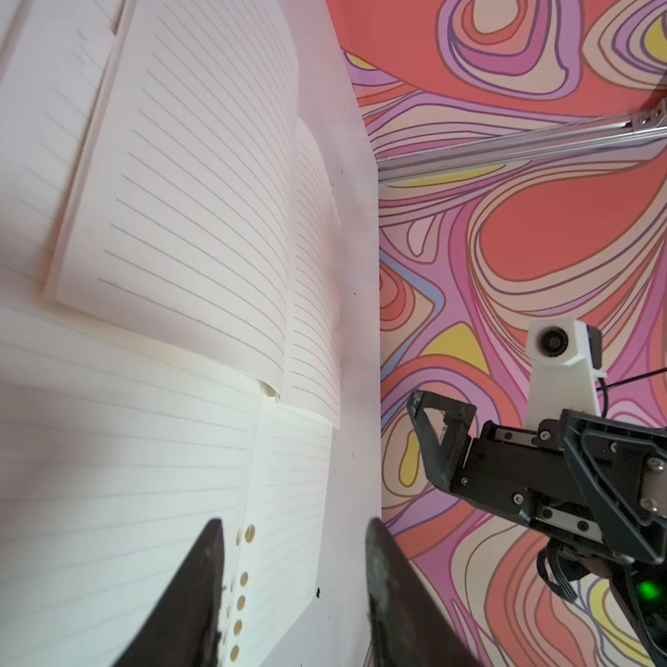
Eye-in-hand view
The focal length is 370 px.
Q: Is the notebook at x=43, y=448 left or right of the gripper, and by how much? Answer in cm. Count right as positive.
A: -6.6
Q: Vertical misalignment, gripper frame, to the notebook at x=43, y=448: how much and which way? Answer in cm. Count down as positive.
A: -1.7
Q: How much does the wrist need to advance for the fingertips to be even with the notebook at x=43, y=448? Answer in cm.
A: 1.2
